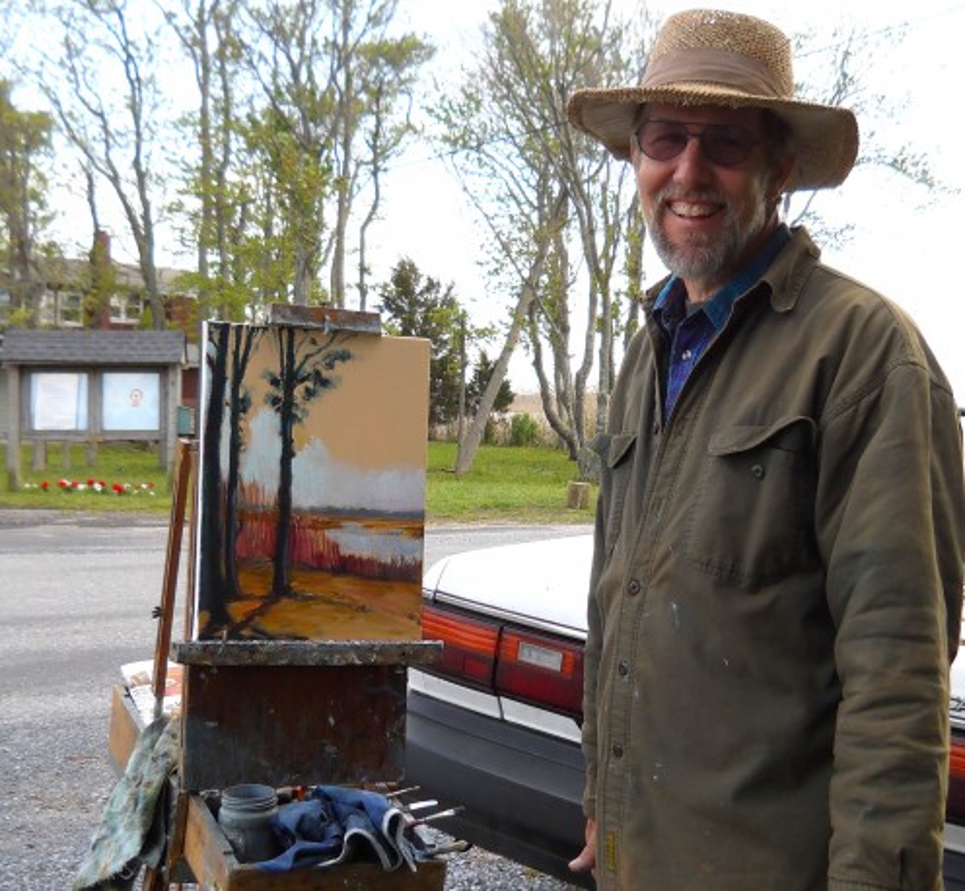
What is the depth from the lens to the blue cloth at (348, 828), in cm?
243.6
